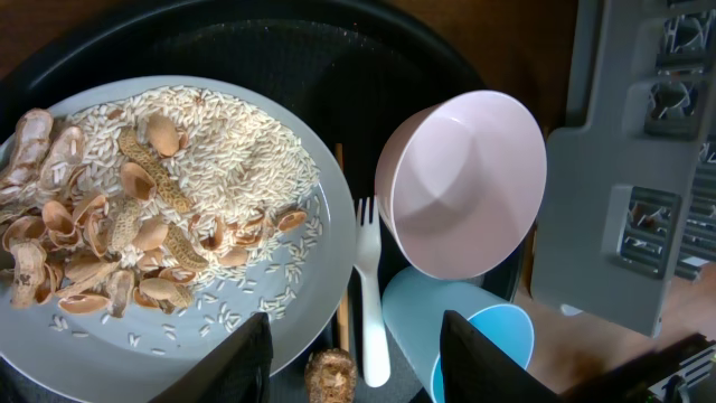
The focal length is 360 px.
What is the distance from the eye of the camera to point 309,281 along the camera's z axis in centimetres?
24.3

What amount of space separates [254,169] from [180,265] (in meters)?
0.066

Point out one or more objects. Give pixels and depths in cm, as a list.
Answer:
- light-blue cup (408,319): 23.6 cm
- white fork (369,280): 25.5 cm
- cream bowl (461,185): 27.5 cm
- round black tray (369,45): 22.4 cm
- plate (280,308): 23.9 cm

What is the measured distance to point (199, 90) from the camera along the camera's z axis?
179 mm

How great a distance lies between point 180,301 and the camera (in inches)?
7.95

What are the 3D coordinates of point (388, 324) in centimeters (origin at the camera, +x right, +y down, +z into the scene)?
(2.2, 8.9, 26.5)

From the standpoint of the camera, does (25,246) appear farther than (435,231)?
No

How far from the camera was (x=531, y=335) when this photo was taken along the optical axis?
22.7 cm

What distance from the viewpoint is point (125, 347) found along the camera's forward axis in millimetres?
206

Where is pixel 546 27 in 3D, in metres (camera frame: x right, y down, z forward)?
(0.147, -0.136, 0.281)

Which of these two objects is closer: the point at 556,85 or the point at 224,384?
the point at 224,384

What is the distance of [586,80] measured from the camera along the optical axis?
0.277m

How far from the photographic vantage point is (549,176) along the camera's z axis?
310mm

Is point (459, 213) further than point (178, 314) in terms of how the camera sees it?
Yes

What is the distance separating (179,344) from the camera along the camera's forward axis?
21.8cm

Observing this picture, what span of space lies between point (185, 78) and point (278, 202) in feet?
0.268

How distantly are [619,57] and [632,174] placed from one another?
3.23 inches

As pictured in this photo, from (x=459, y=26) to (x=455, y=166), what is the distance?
0.097 metres
